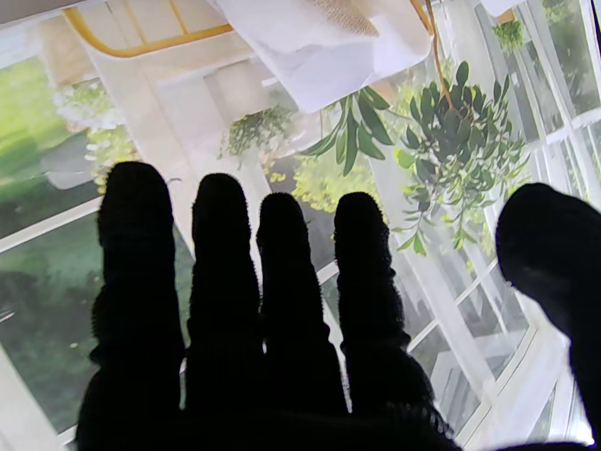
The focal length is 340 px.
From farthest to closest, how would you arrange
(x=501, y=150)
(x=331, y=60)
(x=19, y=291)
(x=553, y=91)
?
(x=553, y=91) → (x=501, y=150) → (x=331, y=60) → (x=19, y=291)

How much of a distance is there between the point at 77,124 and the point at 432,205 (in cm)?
54.4

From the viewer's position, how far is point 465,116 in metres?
0.638

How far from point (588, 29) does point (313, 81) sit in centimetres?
84.8

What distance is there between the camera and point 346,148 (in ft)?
1.700

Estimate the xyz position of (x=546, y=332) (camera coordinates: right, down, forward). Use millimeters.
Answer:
(500, 218, 731)

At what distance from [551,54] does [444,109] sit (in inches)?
15.30

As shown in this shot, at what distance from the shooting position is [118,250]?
83mm

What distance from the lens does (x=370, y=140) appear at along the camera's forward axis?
1.768ft

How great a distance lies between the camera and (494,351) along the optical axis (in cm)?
65.6

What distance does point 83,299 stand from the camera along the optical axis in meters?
0.372

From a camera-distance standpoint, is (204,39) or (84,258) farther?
(204,39)

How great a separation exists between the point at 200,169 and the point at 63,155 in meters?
0.153

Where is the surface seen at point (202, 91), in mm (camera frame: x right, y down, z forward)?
(-123, -169, 419)

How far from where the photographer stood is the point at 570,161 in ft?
2.602

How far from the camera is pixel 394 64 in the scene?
1.800 ft

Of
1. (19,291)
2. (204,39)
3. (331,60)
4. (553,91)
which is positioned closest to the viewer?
(19,291)

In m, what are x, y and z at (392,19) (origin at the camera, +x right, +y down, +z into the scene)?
(0.143, -0.323, 0.542)

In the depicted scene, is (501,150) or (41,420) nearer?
(41,420)

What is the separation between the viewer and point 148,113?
1.296 feet

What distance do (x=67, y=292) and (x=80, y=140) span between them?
0.173 metres

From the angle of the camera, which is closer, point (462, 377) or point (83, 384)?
point (83, 384)

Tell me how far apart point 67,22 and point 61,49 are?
33mm
